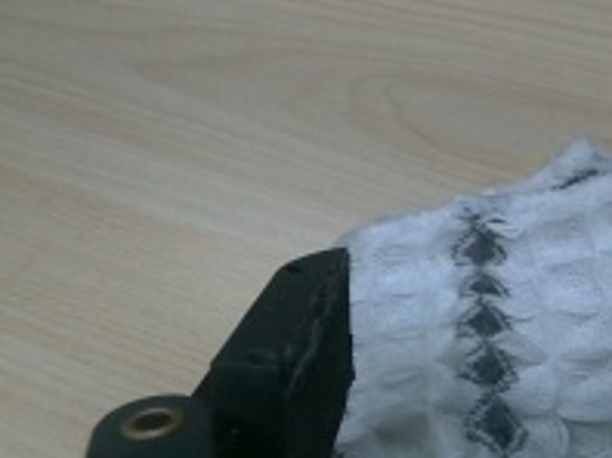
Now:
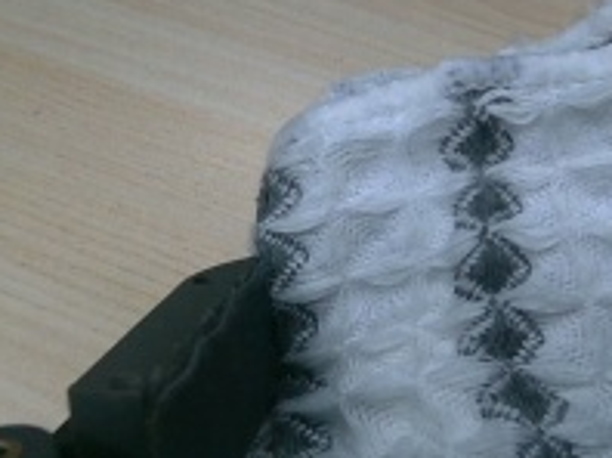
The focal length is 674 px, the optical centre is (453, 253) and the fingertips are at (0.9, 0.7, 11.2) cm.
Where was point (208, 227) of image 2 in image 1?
[218, 324]
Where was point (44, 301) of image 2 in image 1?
[89, 385]
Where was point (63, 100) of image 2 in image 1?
[101, 226]
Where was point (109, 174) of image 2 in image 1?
[139, 285]
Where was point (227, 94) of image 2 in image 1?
[232, 220]
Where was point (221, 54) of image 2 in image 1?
[226, 188]
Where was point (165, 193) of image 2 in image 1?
[184, 298]
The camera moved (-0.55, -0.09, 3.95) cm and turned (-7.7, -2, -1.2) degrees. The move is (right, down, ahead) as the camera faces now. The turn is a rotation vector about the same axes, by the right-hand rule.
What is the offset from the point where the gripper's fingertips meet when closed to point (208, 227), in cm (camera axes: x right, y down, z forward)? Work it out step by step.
Same point in image 1: (218, 324)
Lens distortion: small
Corrected for the turn = (218, 324) rotated by (7.7, 2, 1.2) degrees = (245, 228)
Shift in x = 245 - 208 = 37 px
Pixels from centre = 245 - 453 = -208 px
Depth = (focal length · move right - pixels from centre · move ahead) / shift = (674 · (-0.55) - (-208) · 3.95) / 37 = (-370.7 - (-821.6)) / 37 = 450.9 / 37 = 12.2 cm
Right of the camera = (x - centre x) · depth / focal length = (208 - 453) · 12.2 / 674 = -4.4 cm
Down from the camera = (y - centre y) · depth / focal length = (227 - 253) · 12.2 / 674 = -0.5 cm
From the fingertips = (right, down, depth) - fingertips = (-4.4, -0.5, 12.2) - (0.9, 0.7, 11.2) = (-5.3, -1.2, 1.0) cm
Between the fingers? no
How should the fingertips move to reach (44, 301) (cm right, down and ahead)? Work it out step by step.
Same point in image 1: (89, 385)
Lens distortion: small
Corrected for the turn = (89, 385) rotated by (7.7, 2, 1.2) degrees = (123, 284)
Shift in x = 123 - 44 = 79 px
Pixels from centre = 123 - 453 = -330 px
Depth = (focal length · move right - pixels from centre · move ahead) / shift = (674 · (-0.55) - (-330) · 3.95) / 79 = (-370.7 - (-1303.5)) / 79 = 932.8 / 79 = 11.8 cm
Right of the camera = (x - centre x) · depth / focal length = (44 - 453) · 11.8 / 674 = -7.2 cm
Down from the camera = (y - centre y) · depth / focal length = (301 - 253) · 11.8 / 674 = 0.8 cm
From the fingertips = (right, down, depth) - fingertips = (-7.2, 0.8, 11.8) - (0.9, 0.7, 11.2) = (-8.1, 0.1, 0.6) cm
Between the fingers? no
